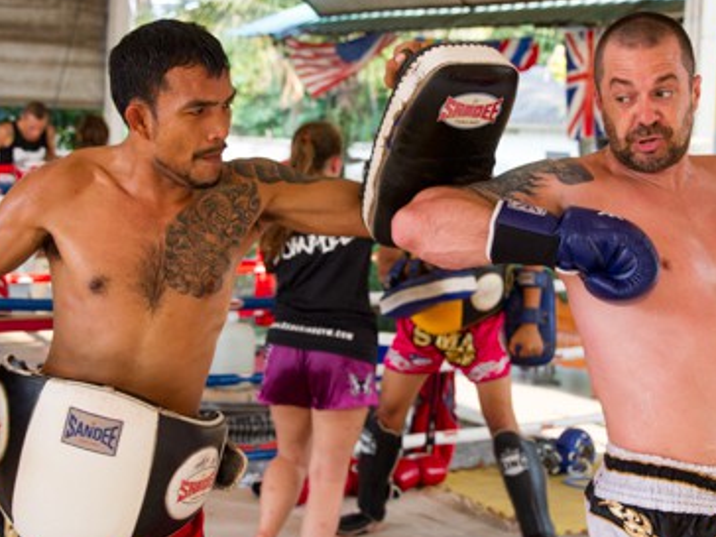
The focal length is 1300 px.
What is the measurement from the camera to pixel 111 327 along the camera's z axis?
7.85 ft

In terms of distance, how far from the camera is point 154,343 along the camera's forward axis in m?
2.41

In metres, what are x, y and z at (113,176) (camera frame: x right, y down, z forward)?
(-0.47, -0.18, 2.49)

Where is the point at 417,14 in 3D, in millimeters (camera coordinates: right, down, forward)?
(396, -1672, 8535)

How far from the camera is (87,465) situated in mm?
2255

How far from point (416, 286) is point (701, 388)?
192 cm

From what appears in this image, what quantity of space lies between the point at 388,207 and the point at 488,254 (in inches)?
11.9

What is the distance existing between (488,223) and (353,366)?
1.60 metres

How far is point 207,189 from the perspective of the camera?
8.23ft

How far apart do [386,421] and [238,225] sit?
6.80 ft

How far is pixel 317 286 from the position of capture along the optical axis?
3.83 m

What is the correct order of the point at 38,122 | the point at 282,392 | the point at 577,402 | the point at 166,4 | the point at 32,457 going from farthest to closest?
the point at 166,4
the point at 577,402
the point at 38,122
the point at 282,392
the point at 32,457

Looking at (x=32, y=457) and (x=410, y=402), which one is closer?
(x=32, y=457)

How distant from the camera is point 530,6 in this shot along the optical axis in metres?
7.55

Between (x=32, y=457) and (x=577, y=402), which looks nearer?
(x=32, y=457)

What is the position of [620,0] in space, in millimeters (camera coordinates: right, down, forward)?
(1398, -1424, 6875)

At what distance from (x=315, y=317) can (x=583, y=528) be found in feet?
4.75

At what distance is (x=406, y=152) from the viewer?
2.44 m

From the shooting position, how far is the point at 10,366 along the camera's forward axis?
7.88 ft

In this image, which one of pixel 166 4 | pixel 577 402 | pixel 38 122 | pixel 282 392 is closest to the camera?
pixel 282 392

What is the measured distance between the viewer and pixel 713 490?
2258 millimetres

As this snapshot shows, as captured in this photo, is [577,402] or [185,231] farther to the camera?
[577,402]

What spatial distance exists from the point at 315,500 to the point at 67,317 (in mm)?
1492
